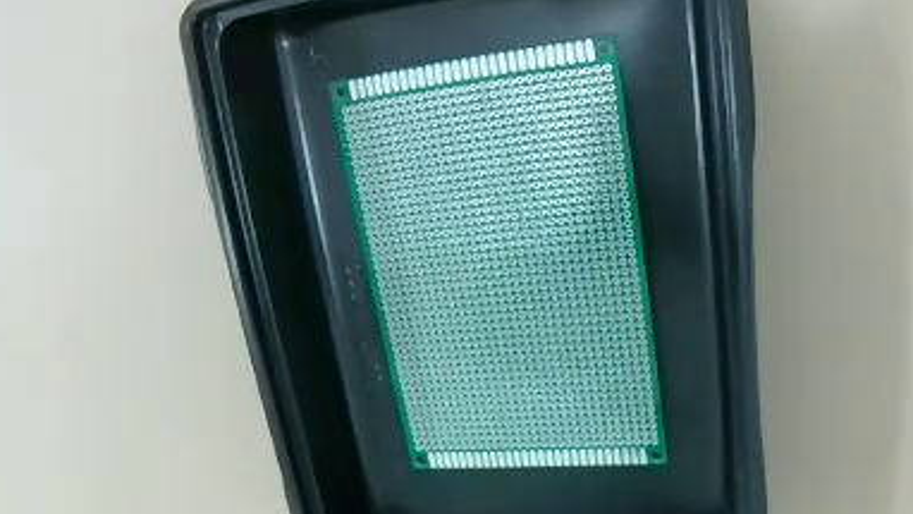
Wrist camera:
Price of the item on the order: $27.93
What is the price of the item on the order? It is $27.93.
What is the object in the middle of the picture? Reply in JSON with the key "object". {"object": "green perforated circuit board"}
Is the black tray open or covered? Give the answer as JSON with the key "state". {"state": "open"}
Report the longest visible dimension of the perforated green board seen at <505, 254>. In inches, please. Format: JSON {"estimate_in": 4.6}
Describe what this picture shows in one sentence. A green perforated circuit board lies in a black plastic tray on a pale surface.
